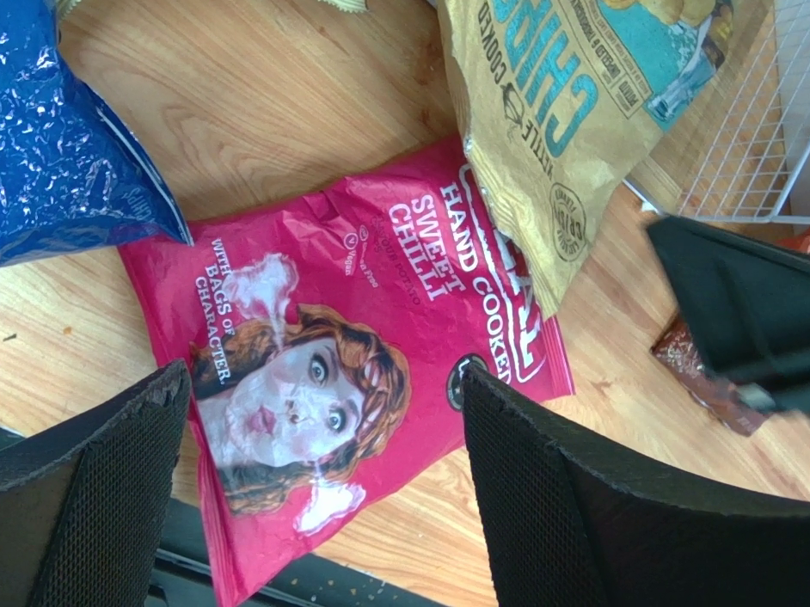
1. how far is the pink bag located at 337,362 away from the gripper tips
approximately 12.3 cm
